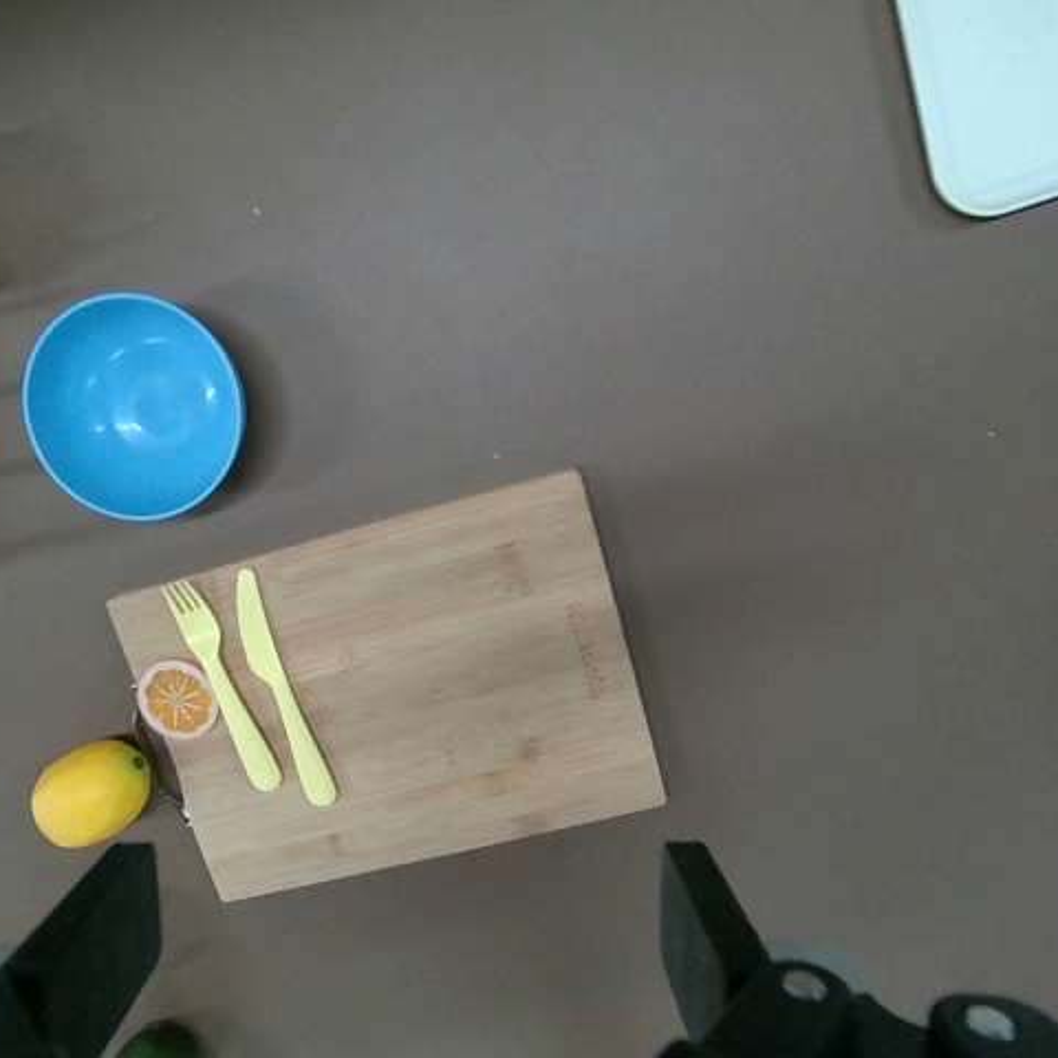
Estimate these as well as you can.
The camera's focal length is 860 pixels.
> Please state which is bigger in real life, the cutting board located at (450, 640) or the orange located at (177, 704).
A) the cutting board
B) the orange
A)
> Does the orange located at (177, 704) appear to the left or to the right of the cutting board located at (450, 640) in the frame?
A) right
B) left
B)
